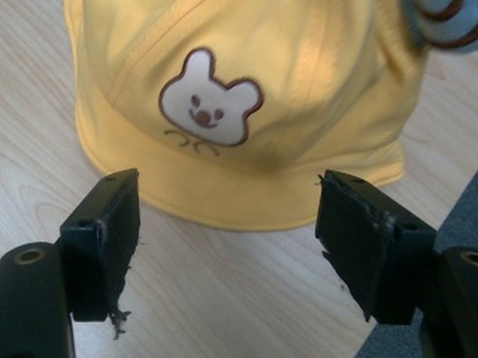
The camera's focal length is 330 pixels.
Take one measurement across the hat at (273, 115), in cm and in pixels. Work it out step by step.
Physical size ≈ 19.0 cm
Edge pixels: (76, 115), (408, 115)
Size in pixels = 408 - 76 = 332 px
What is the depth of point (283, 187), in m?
0.197
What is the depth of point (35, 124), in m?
0.204
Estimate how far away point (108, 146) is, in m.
0.191
